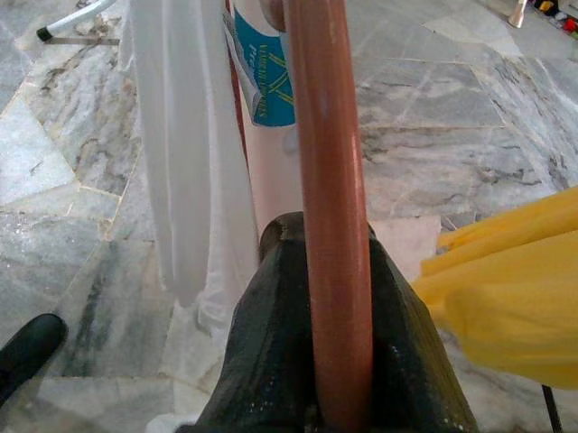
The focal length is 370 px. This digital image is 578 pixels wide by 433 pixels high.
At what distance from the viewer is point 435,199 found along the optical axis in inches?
40.43

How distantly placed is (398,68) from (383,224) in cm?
62.1

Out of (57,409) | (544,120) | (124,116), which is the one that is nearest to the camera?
(57,409)

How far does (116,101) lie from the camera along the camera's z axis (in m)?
0.932

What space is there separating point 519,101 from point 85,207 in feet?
4.783

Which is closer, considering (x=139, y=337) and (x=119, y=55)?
(x=139, y=337)

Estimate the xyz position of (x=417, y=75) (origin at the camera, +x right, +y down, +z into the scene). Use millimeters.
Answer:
(452, -475, 1263)

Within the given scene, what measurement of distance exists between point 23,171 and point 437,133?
1110 millimetres

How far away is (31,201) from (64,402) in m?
0.407

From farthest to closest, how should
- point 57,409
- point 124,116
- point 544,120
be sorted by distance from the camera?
point 544,120
point 124,116
point 57,409

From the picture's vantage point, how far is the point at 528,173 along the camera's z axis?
3.849 ft

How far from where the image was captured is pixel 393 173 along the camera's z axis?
1.032 meters

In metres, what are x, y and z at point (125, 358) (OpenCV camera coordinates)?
(-0.302, 0.272, 0.694)

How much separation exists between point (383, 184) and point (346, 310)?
98.7 cm

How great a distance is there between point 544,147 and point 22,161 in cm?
153.0

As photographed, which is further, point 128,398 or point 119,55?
point 119,55

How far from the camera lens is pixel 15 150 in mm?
819

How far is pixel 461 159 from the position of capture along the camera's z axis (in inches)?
44.29

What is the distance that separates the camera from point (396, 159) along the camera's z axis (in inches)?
41.74

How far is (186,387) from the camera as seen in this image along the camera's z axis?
69.6cm

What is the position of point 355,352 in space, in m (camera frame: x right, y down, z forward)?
(0.011, 0.021, 0.056)

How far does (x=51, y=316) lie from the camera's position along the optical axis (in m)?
0.684
